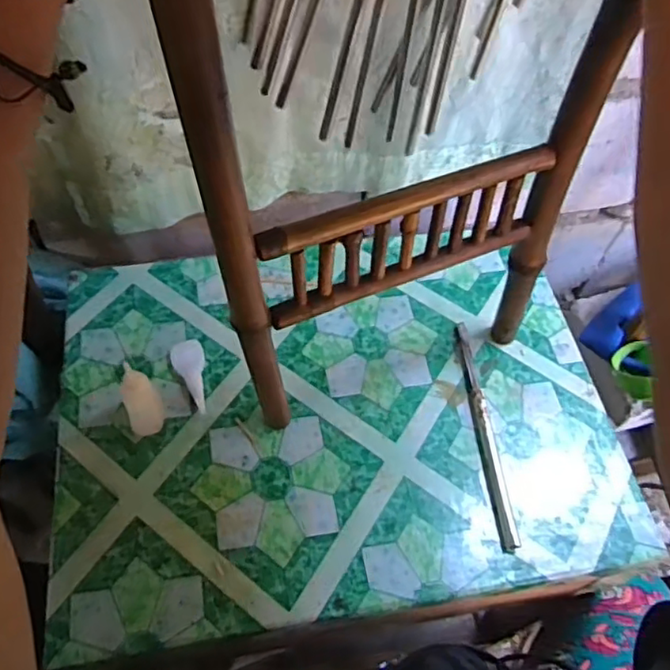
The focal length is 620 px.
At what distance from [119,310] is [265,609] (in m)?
0.341

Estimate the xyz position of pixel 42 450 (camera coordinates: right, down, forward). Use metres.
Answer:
(-0.314, 0.124, 0.659)

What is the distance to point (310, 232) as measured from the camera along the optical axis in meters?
0.410

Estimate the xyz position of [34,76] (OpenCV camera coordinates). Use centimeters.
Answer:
(-7.9, -6.8, 16.2)

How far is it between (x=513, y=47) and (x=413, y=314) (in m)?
0.285

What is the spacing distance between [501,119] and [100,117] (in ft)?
1.405

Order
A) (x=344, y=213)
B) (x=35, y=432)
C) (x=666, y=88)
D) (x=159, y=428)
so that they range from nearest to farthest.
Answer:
(x=666, y=88)
(x=344, y=213)
(x=159, y=428)
(x=35, y=432)

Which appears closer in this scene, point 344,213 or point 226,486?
point 344,213

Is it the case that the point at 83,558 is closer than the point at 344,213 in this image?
No

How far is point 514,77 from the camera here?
0.669 metres

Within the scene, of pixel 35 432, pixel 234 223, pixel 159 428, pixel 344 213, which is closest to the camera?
pixel 234 223

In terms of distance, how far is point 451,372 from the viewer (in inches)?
25.44

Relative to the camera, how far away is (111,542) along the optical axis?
1.757 ft

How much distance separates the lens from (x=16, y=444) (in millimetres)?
635

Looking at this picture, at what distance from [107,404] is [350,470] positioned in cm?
24.7

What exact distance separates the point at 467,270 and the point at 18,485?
0.554 meters

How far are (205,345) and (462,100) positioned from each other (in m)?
0.378

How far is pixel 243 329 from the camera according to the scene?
464mm

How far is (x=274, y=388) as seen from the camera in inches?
21.47

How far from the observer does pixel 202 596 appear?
1.706 ft

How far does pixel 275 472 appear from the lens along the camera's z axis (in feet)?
1.908

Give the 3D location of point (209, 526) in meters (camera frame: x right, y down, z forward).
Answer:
(-0.112, 0.170, 0.549)

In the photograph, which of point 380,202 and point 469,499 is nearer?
point 380,202
